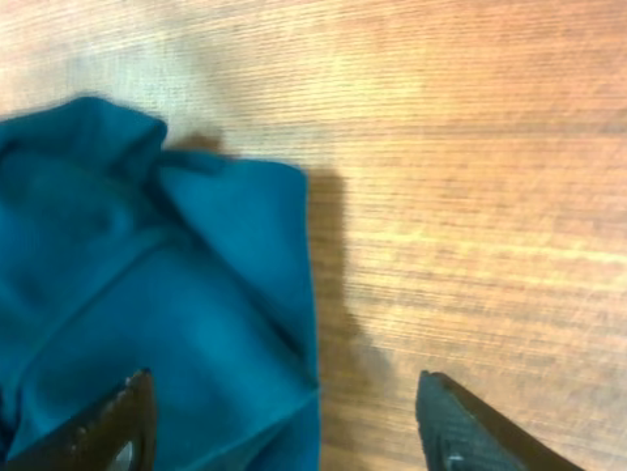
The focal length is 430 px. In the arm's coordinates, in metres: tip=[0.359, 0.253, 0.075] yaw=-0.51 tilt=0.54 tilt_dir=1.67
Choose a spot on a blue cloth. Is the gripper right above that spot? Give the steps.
Blue cloth: at (96, 255)
Where the gripper would land: (364, 320)
Offset right in the picture ≈ -0.083 m
Offset up in the picture ≈ 0.028 m
Picture right, in the arm's axes = (cos(yaw), sin(yaw)) = (cos(-0.51), sin(-0.51)) = (0.873, -0.488)
Picture up, in the arm's axes = (-sin(yaw), cos(yaw)) = (0.488, 0.873)
Move = offset right × picture right + offset up × picture up = -0.083 × (0.873, -0.488) + 0.028 × (0.488, 0.873) = (-0.059, 0.065) m
Target = tip + move = (0.359, 0.253) + (-0.059, 0.065) = (0.300, 0.318) m
Length of the move = √((-0.059)² + 0.065²) = 0.088 m
Lined up (within 0.02 m)? 0.088 ≥ 0.02, so no
